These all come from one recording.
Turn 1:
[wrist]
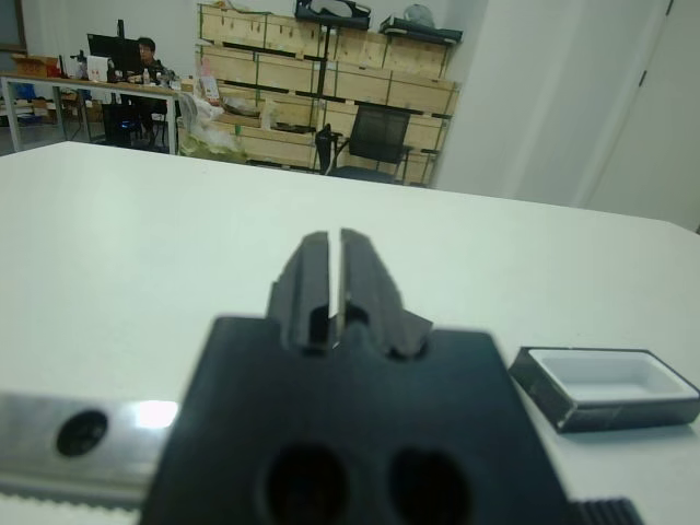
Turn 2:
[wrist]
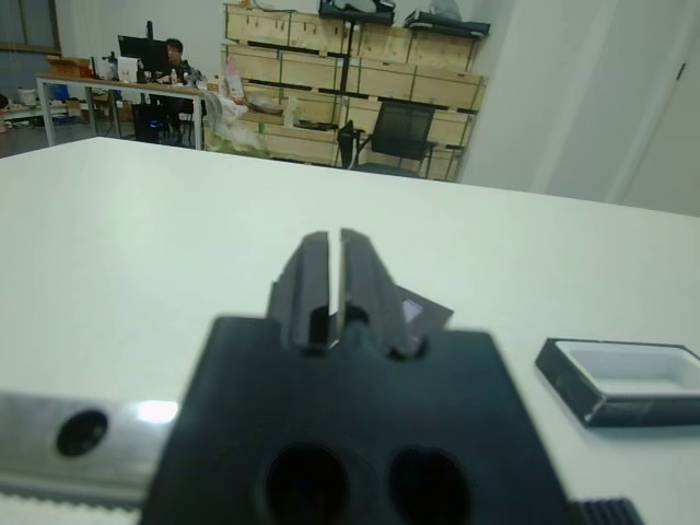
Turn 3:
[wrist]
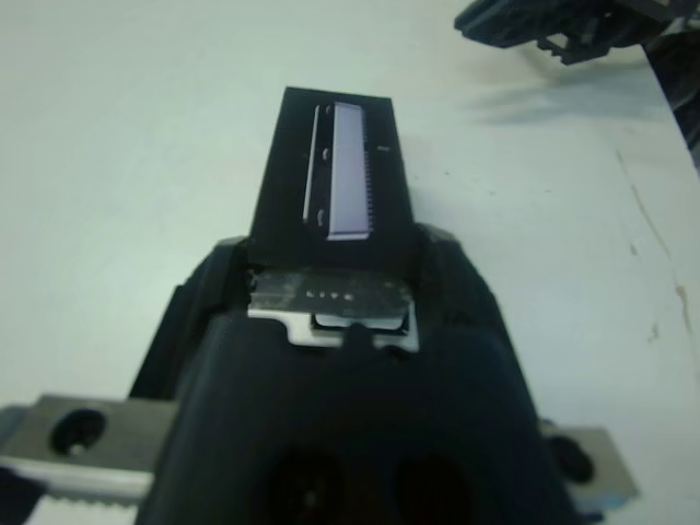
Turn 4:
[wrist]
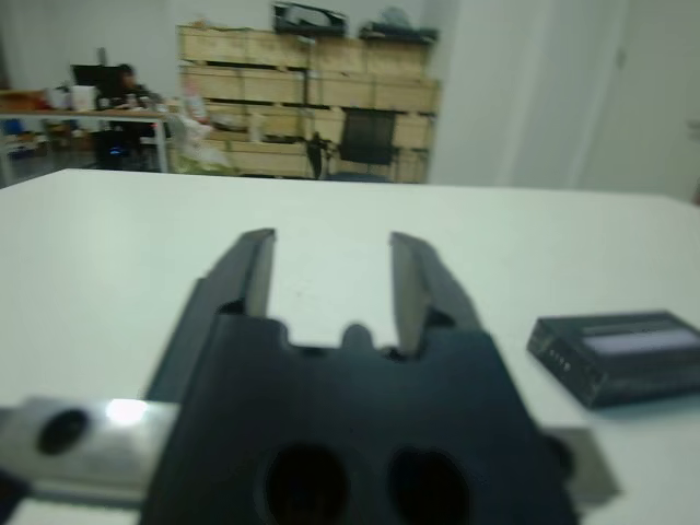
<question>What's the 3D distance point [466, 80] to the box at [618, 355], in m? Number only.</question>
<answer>2.32</answer>
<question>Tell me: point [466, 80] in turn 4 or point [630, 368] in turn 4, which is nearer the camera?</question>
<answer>point [630, 368] in turn 4</answer>
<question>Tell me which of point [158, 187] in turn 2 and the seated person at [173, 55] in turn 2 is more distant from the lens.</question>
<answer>seated person at [173, 55] in turn 2</answer>
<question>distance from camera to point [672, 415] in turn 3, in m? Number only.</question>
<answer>0.15</answer>
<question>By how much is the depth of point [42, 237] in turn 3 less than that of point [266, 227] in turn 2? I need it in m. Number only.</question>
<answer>0.15</answer>
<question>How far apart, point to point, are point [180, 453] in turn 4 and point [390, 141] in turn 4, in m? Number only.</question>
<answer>2.32</answer>
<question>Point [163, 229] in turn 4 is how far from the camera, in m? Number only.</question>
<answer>0.39</answer>
